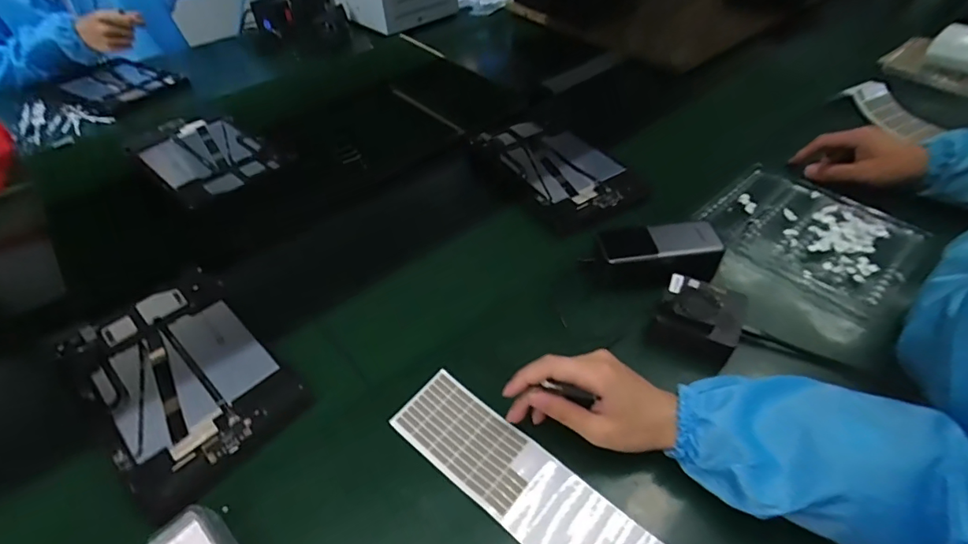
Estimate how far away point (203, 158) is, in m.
0.689
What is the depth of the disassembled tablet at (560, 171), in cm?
67.5
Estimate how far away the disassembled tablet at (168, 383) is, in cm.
46.5
